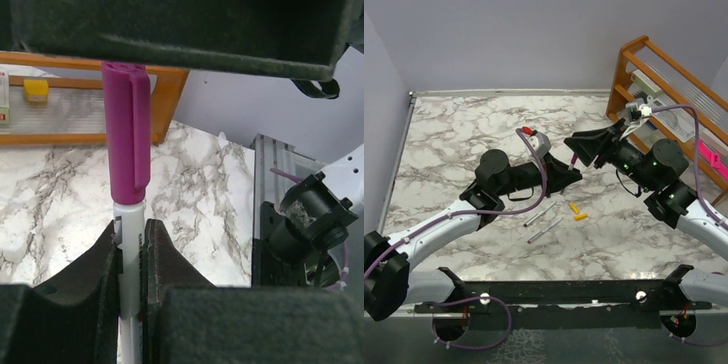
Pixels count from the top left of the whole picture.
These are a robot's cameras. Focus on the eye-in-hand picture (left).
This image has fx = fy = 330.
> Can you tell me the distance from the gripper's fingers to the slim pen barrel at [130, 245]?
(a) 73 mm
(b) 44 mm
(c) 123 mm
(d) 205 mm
(b)
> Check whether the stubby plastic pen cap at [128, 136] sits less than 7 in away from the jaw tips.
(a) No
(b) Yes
(b)
